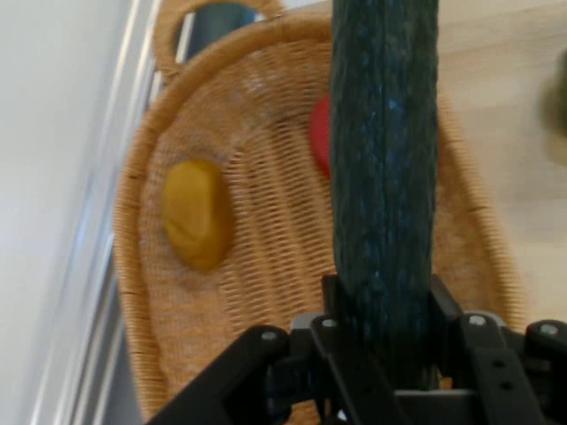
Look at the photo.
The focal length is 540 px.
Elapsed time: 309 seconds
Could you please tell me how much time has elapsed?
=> 309 seconds
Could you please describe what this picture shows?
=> A black gripper holds a long dark green item resembling a cucumber above a wicker basket containing a yellow object and a red one.
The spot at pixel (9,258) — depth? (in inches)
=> around 21.8 inches
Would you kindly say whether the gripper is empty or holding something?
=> Holding something.
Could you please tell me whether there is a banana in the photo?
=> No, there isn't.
